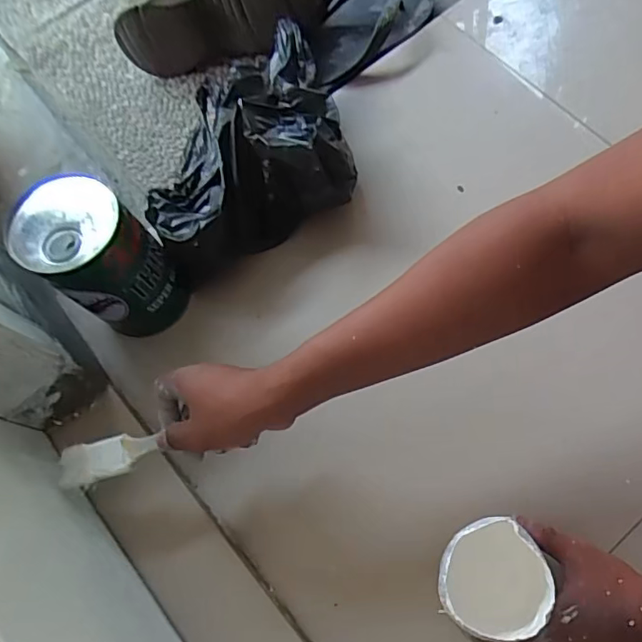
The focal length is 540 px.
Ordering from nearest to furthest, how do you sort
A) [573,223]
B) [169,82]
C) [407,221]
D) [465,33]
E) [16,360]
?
1. [573,223]
2. [16,360]
3. [407,221]
4. [465,33]
5. [169,82]

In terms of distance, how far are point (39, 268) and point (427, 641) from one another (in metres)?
0.477

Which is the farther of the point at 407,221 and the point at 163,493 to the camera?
the point at 407,221

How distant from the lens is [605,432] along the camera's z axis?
53.3 centimetres

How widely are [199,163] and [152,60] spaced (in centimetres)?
18.0

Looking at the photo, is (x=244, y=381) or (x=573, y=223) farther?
(x=244, y=381)

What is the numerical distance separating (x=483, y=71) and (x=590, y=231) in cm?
49.8

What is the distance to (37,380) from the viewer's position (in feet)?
1.784

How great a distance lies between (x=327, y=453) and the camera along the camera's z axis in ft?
1.783

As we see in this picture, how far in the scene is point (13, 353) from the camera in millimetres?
507

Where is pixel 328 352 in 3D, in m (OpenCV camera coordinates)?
(0.008, 0.024, 0.394)

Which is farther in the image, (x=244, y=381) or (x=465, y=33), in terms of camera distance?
(x=465, y=33)

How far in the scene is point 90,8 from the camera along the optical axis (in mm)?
889

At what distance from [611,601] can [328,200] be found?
46.5 centimetres

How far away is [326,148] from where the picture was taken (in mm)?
581

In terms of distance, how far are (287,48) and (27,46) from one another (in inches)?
16.63

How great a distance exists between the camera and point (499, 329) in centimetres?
37.1

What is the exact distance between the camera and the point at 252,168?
1.946 feet

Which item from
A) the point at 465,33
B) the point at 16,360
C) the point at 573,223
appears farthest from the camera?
the point at 465,33

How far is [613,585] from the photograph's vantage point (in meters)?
0.375

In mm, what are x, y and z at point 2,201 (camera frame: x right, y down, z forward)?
(-380, -138, 783)

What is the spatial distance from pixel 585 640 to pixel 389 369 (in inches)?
10.46

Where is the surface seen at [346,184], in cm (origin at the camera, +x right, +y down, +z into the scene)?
(3.4, -13.9, 59.5)
